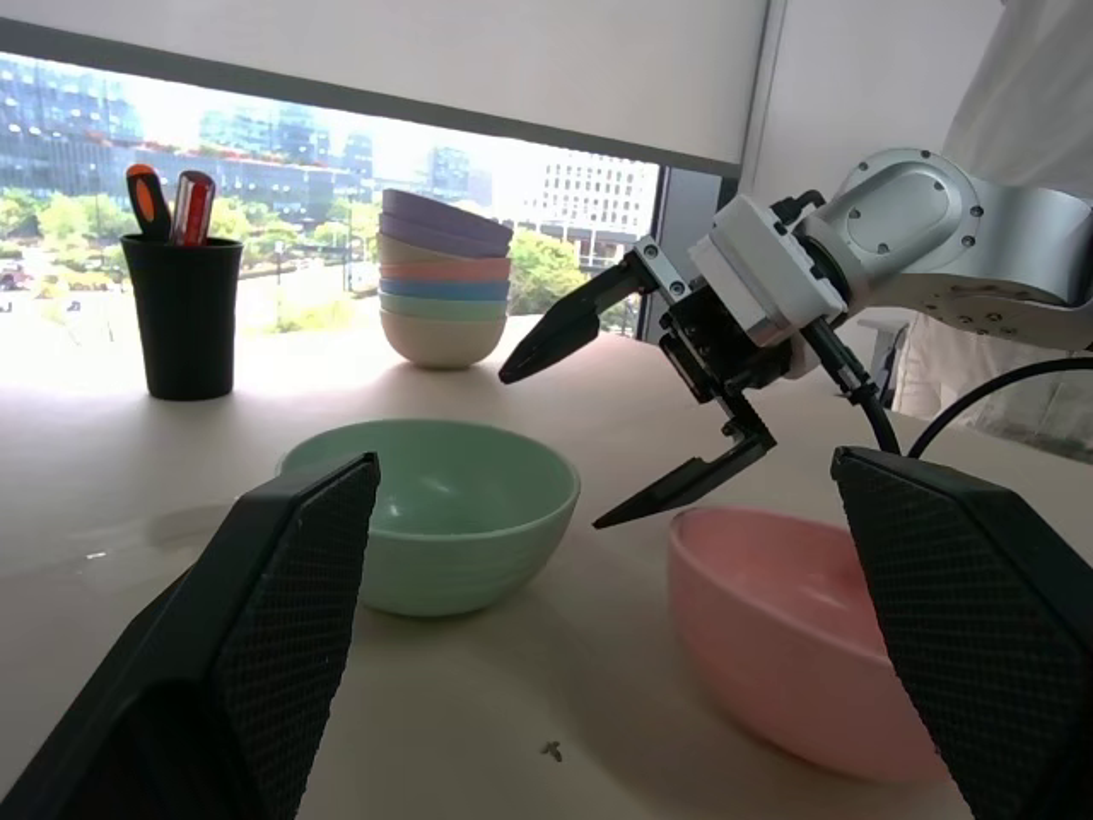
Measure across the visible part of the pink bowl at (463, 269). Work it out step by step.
Physical span ≈ 12.4 cm
Edge pixels: (381, 269), (509, 269)
Span in the image = 509 - 381 = 128 px
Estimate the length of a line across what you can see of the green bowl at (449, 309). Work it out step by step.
Physical span ≈ 12.2 cm
Edge pixels: (380, 304), (505, 313)
Span in the image = sqrt((505 - 380)^2 + (313 - 304)^2) = 125 px
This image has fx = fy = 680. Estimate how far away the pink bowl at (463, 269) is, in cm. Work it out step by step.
Depth = focal length * physical span / span in the image = 680 * 12.4 / 128 = 65.9 cm
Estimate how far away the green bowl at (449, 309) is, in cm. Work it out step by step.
Depth = focal length * physical span / span in the image = 680 * 12.2 / 125 = 66.4 cm
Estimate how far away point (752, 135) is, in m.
1.224
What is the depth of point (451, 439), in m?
0.370
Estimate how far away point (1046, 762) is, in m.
0.061
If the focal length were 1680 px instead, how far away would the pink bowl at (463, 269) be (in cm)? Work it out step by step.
Depth = focal length * physical span / span in the image = 1680 * 12.4 / 128 = 162.8 cm
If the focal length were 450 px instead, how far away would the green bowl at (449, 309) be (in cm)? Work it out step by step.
Depth = focal length * physical span / span in the image = 450 * 12.2 / 125 = 43.9 cm
